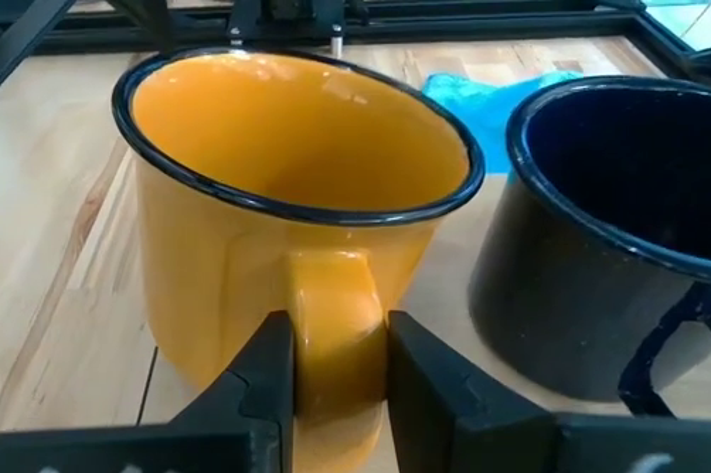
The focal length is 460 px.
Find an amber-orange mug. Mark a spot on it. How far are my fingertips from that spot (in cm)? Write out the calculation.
Where the fingertips would meet: at (342, 334), depth ≈ 10.9 cm
Amber-orange mug: at (262, 283), depth ≈ 10.8 cm
Ahead = object depth - fingertip depth = 10.8 - 10.9 = -0.1 cm
Right of the fingertips ≈ -1.9 cm
Down from the fingertips ≈ -1.2 cm
Straight-line distance = √(ahead² + right² + down²) = √((-0.1)² + (-1.9)² + (-1.2)²) = 2.2 cm
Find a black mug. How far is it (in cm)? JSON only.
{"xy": [629, 242], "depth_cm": 12.6}
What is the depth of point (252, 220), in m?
0.098
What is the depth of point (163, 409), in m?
0.232
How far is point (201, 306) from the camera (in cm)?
11.9
